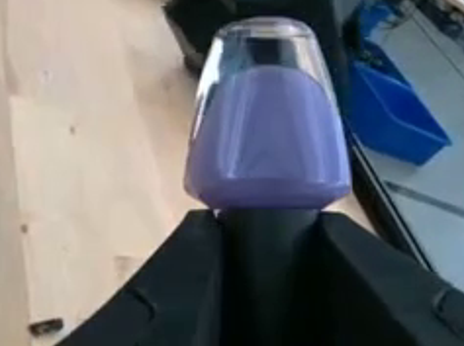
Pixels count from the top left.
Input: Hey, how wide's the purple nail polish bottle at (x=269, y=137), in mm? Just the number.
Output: 23
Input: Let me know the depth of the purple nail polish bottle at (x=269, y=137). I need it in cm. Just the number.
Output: 9.8
